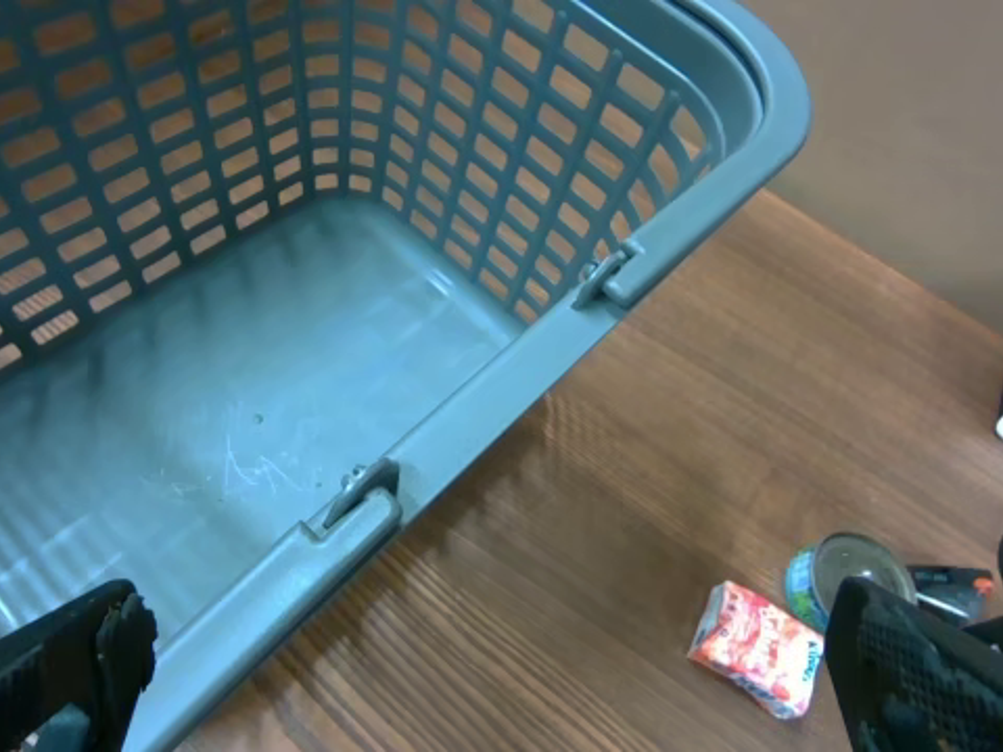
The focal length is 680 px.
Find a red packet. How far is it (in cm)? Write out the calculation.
Location: (755, 646)
Endpoints: (737, 683), (785, 612)
Apparent size = √((785 − 737)² + (683 − 612)²) = 86 px
True size ≈ 5.4 cm
Distance from the camera = focal length × true size ÷ apparent size = 680 × 5.4 ÷ 86 = 42.7 cm
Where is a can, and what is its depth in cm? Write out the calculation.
Location: (849, 554)
Endpoints: (785, 597), (897, 561)
Apparent size = √((897 − 785)² + (597 − 561)²) = 118 px
True size ≈ 7.6 cm
Distance from the camera = focal length × true size ÷ apparent size = 680 × 7.6 ÷ 118 = 43.8 cm
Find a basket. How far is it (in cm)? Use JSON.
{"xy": [245, 237], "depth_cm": 47.4}
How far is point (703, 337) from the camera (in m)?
0.563
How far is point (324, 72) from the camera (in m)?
0.428
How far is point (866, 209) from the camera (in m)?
0.644
